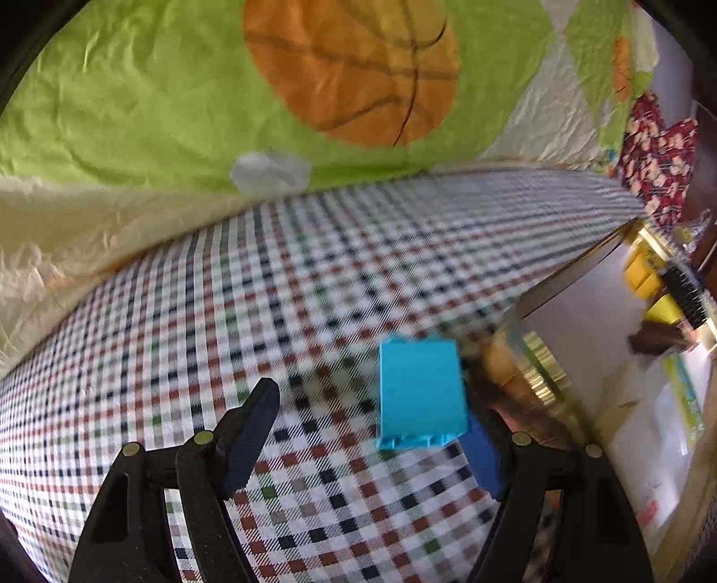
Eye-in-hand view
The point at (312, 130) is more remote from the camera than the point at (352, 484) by 0.05m.
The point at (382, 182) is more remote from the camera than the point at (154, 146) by 0.13m.
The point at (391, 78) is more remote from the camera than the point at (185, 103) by 0.04m.
